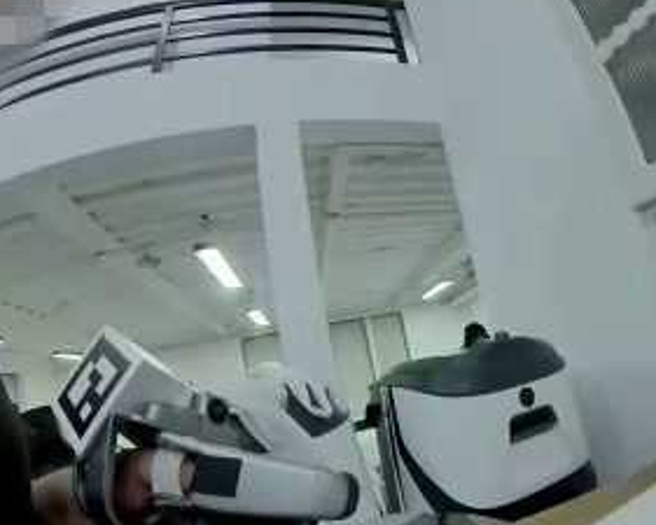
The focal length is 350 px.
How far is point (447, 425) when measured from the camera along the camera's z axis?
0.78m

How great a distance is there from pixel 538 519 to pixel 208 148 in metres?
2.13

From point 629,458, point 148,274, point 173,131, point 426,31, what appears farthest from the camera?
point 148,274

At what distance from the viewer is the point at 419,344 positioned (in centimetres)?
379.2

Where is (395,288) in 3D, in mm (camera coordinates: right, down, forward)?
(760, 283, 4011)

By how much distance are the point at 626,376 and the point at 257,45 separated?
2709 millimetres

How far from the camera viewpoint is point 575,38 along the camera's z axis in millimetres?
636

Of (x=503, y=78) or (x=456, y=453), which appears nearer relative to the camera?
(x=456, y=453)

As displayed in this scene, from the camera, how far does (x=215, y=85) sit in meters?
1.93

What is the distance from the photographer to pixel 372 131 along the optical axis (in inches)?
80.46

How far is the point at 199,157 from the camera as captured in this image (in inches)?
79.67

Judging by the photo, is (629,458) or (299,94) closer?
(629,458)

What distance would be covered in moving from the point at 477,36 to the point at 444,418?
5.770ft

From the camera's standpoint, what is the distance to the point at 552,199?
1.10m

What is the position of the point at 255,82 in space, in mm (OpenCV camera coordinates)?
(-421, -970, 1957)

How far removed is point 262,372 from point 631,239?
105.4 cm

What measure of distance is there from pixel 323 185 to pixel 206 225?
1.08 meters

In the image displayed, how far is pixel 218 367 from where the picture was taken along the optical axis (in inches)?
180.96

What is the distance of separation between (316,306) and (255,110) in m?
1.08

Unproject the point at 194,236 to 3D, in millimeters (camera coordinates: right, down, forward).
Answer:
(-1192, -247, 3312)

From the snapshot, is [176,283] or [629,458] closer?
[629,458]

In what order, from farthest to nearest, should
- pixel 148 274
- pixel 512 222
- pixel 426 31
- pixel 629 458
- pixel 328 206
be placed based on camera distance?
pixel 148 274, pixel 328 206, pixel 426 31, pixel 512 222, pixel 629 458

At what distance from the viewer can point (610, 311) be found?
830mm
